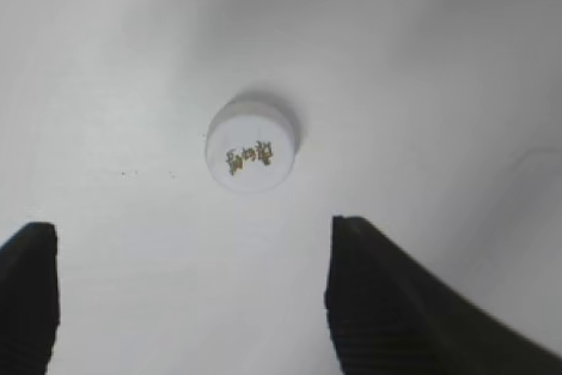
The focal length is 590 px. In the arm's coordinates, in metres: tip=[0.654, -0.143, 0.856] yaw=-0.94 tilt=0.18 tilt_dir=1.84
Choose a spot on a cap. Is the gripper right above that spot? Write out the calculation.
Cap: at (250, 151)
Spot straight below the gripper: (220, 163)
Error right in the picture ~ 0.008 m
Error up in the picture ~ 0.004 m
Picture right, in the arm's axes = (cos(yaw), sin(yaw)) = (cos(-0.94), sin(-0.94)) = (0.590, -0.808)
Picture up, in the arm's axes = (-sin(yaw), cos(yaw)) = (0.808, 0.590)
Move = error right * picture right + error up * picture up = 0.008 * (0.590, -0.808) + 0.004 * (0.808, 0.590) = (0.008, -0.004) m
Target = tip + move = (0.654, -0.143) + (0.008, -0.004) = (0.662, -0.147) m
Distance to move = sqrt(0.008**2 + (-0.004)**2) = 0.009 m
Lined up (within 0.02 m)? 0.009 < 0.02, so yes
